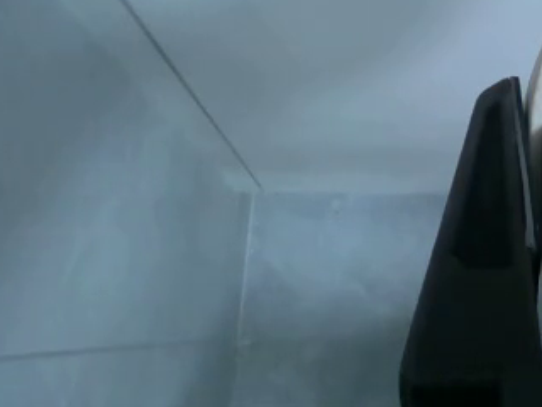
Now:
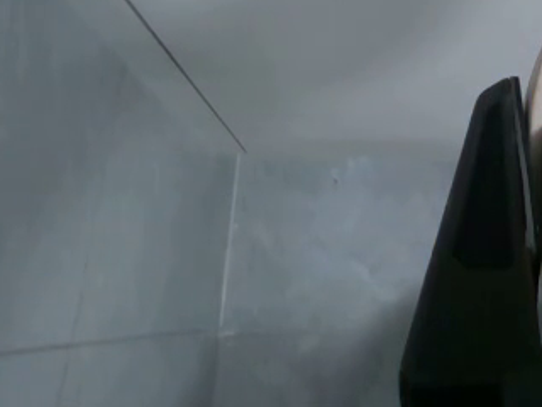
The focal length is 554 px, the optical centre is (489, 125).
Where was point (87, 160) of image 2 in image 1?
[153, 206]
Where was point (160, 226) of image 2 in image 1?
[198, 254]
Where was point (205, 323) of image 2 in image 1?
[227, 334]
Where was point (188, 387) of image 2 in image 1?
[214, 389]
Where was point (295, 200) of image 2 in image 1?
[303, 227]
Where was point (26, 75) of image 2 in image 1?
[121, 148]
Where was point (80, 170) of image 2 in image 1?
[149, 215]
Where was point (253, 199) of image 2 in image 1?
[266, 226]
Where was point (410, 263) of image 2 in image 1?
[403, 282]
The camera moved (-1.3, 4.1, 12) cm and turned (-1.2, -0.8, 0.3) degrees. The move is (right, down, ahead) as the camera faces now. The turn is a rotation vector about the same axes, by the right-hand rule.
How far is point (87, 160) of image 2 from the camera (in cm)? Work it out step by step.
Match in image 1: (153, 206)
Lens distortion: small
Without the rotation = (153, 206) rotated by (1.2, 0.8, -0.3) degrees = (165, 195)
Disparity in x = 165 - 87 = 78 px
Pixels from centre = 165 - 489 = -324 px
Depth = (focal length × move right - pixels from centre × move ahead) / disparity = (554 × (-1.3) - (-324) × 12) / 78 = (-720.2 - (-3888)) / 78 = 3167.8 / 78 = 40.6 cm
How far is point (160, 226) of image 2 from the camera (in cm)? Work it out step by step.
Match in image 1: (198, 254)
Lens distortion: small
Without the rotation = (198, 254) rotated by (1.2, 0.8, -0.3) degrees = (210, 242)
Disparity in x = 210 - 160 = 50 px
Pixels from centre = 210 - 489 = -279 px
Depth = (focal length × move right - pixels from centre × move ahead) / disparity = (554 × (-1.3) - (-279) × 12) / 50 = (-720.2 - (-3348)) / 50 = 2627.8 / 50 = 52.6 cm
